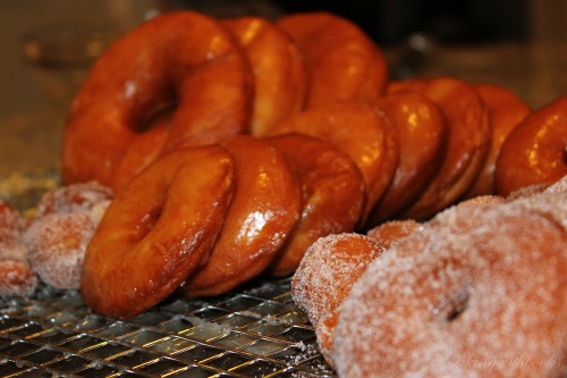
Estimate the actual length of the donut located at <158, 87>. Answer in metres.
roughly 0.088 metres
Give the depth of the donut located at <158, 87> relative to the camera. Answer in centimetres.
roughly 54.4 centimetres
